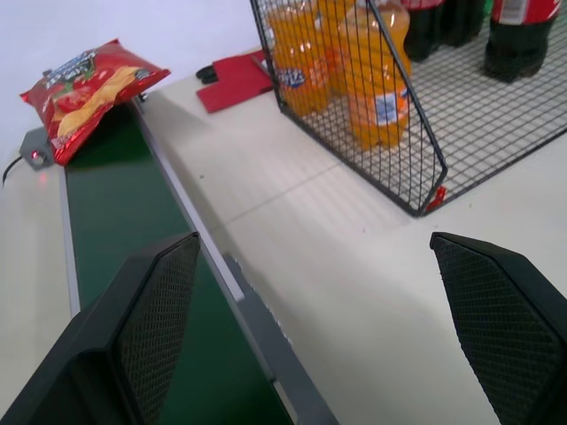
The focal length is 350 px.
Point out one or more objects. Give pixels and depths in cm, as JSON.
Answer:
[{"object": "red chip bag", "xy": [87, 93], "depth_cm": 37.1}]

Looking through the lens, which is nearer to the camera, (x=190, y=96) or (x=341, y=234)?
(x=341, y=234)

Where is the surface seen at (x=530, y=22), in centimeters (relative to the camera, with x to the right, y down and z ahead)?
(24.4, -18.9, 34.3)

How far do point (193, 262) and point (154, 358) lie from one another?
0.107 ft

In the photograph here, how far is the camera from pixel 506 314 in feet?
0.23

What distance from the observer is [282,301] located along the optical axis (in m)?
0.27

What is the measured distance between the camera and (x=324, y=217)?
32.0 centimetres

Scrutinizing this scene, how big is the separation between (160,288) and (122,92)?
34.2 cm

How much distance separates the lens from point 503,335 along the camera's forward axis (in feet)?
0.23

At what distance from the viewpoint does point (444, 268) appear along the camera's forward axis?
99 mm

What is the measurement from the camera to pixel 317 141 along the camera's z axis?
398 millimetres

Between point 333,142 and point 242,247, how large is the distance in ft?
0.53

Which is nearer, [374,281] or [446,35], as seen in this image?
[374,281]

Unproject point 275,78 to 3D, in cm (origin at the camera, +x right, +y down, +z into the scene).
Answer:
(-1.1, -16.9, 43.7)

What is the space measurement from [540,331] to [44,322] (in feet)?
1.20

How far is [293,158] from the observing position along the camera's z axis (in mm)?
389

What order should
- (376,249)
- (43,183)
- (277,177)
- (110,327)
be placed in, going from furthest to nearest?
(43,183), (277,177), (376,249), (110,327)

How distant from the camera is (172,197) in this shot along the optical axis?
269 millimetres
